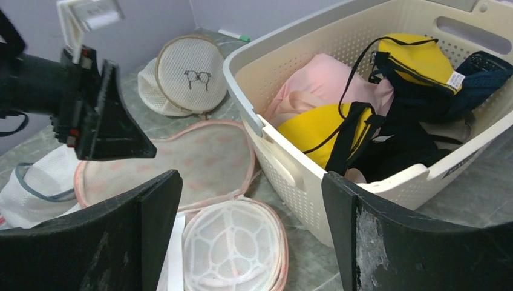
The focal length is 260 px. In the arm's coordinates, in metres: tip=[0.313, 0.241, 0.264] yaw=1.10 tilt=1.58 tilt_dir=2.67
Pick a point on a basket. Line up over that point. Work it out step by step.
Basket: at (291, 36)
Going straight down, the gripper lands at: (278, 278)
Gap right in the image ≈ 0.042 m
Gap up in the image ≈ 0.284 m
Image right, in the arm's axes = (cos(yaw), sin(yaw)) = (cos(1.10), sin(1.10)) = (0.454, 0.891)
Image up, in the arm's axes = (-sin(yaw), cos(yaw)) = (-0.891, 0.454)
Move = gap right × image right + gap up × image up = 0.042 × (0.454, 0.891) + 0.284 × (-0.891, 0.454) = (-0.234, 0.166) m
New position = tip + move = (0.313, 0.241) + (-0.234, 0.166) = (0.079, 0.407) m
Distance to move = √((-0.234)² + 0.166²) = 0.287 m
Lined up already (within 0.02 m)? 0.287 ≥ 0.02, so no
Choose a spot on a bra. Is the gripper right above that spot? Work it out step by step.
Bra: at (418, 57)
Going straight down, the gripper lands at: (278, 278)
Gap right in the image ≈ 0.216 m
Gap up in the image ≈ 0.247 m
Image right, in the arm's axes = (cos(yaw), sin(yaw)) = (cos(1.10), sin(1.10)) = (0.454, 0.891)
Image up, in the arm's axes = (-sin(yaw), cos(yaw)) = (-0.891, 0.454)
Move = gap right × image right + gap up × image up = 0.216 × (0.454, 0.891) + 0.247 × (-0.891, 0.454) = (-0.122, 0.305) m
New position = tip + move = (0.313, 0.241) + (-0.122, 0.305) = (0.191, 0.546) m
Distance to move = √((-0.122)² + 0.305²) = 0.328 m
Lined up (within 0.02 m)? 0.328 ≥ 0.02, so no
